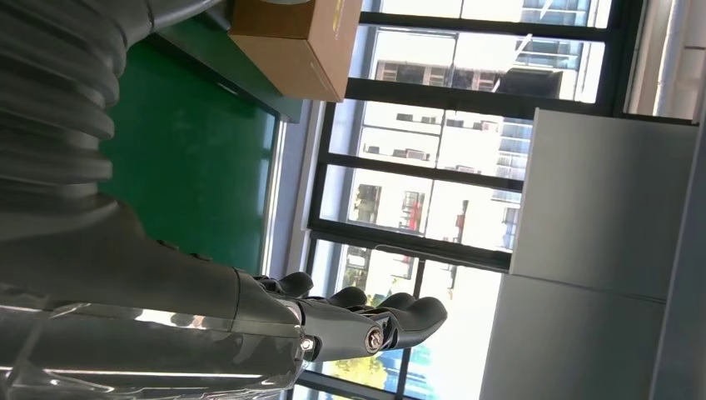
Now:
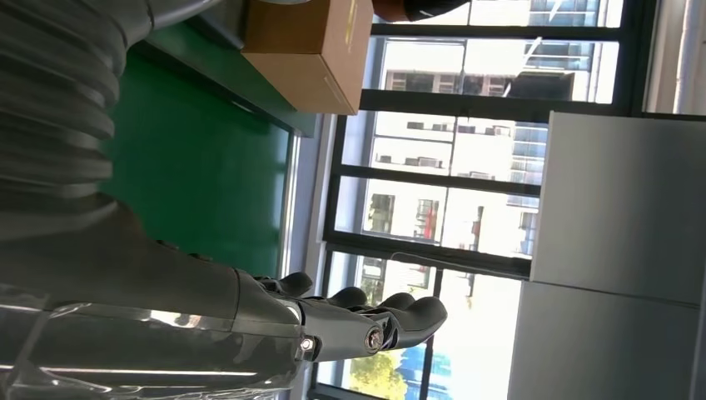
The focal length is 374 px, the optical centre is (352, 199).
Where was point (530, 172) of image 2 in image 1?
[515, 167]
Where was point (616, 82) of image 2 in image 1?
[600, 83]
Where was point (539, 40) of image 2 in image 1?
[530, 37]
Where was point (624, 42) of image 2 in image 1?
[610, 44]
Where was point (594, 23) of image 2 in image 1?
[584, 23]
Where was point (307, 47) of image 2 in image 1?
[294, 32]
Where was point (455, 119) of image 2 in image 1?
[444, 112]
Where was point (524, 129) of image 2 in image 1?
[511, 125]
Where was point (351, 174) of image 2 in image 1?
[338, 163]
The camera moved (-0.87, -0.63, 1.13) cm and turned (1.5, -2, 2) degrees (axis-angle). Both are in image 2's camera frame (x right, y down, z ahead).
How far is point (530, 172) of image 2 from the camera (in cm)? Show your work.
Match in image 1: (515, 167)
Lens distortion: small
With the camera's turn undone = (515, 167) rotated by (-1.5, 2, -2) degrees = (529, 170)
Shift in y = 170 - 172 = -2 px, too small to triangulate
Depth: about 268.7 cm
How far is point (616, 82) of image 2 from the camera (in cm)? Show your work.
Match in image 1: (600, 83)
Lens distortion: small
With the camera's turn undone = (600, 83) rotated by (-1.5, 2, -2) degrees = (613, 82)
Shift in x = 613 - 616 = -3 px, too small to triangulate
Depth: about 251.2 cm
